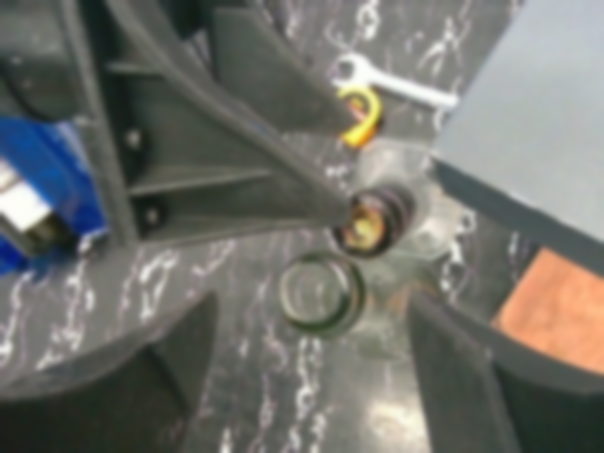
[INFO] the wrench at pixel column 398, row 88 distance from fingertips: 37.5 cm.
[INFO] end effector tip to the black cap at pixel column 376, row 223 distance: 4.7 cm.
